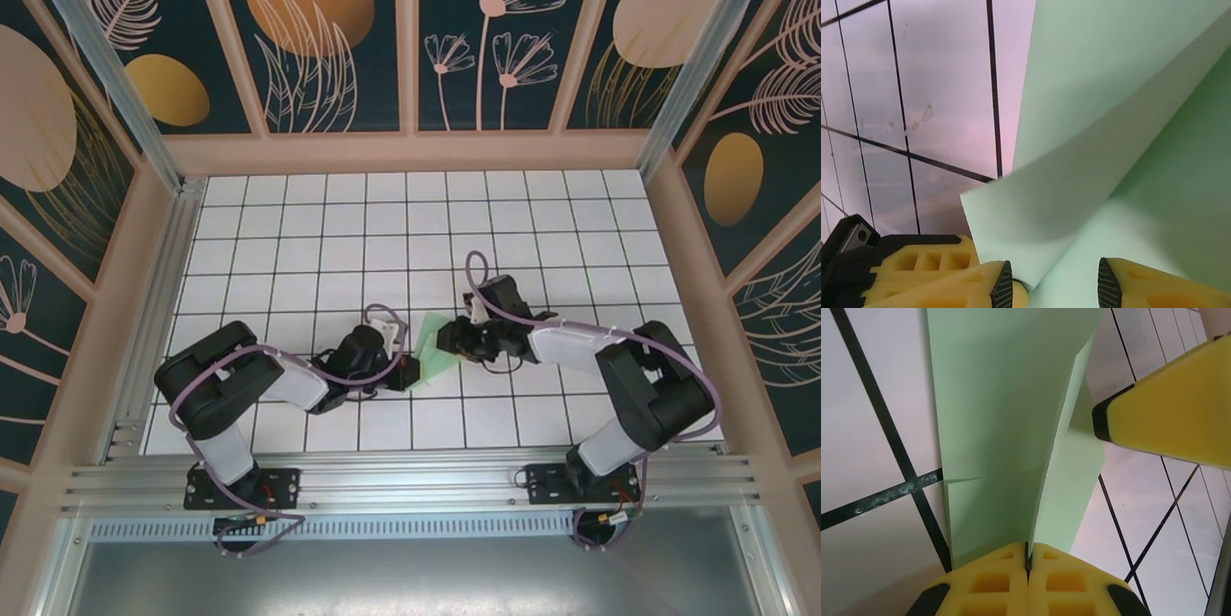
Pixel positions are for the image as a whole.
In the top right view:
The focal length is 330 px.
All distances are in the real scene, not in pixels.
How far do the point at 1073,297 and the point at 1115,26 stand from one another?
0.11 meters

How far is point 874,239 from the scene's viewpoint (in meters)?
0.19

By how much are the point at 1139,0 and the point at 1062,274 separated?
106mm

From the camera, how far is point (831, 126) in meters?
0.36

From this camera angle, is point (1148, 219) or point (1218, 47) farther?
point (1148, 219)

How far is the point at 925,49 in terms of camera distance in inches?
7.25

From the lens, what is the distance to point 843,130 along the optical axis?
33.0cm

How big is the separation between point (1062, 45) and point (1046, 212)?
0.06 m

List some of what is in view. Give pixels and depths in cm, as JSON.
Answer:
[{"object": "paper", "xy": [1156, 120], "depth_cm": 9.0}]

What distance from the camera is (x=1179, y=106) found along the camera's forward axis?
3.37 inches

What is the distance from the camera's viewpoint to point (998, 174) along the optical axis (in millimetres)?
158

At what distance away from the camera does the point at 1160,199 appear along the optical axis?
9.9 cm

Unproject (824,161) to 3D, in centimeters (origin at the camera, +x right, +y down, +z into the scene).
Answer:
(-24.8, 0.9, 41.7)

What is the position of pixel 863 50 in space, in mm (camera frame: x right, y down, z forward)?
(-121, -78, 251)

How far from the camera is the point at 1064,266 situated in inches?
5.29

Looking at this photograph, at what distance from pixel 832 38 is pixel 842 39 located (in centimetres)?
2.4

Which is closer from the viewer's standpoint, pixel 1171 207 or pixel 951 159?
pixel 1171 207

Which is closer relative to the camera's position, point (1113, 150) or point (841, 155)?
point (1113, 150)
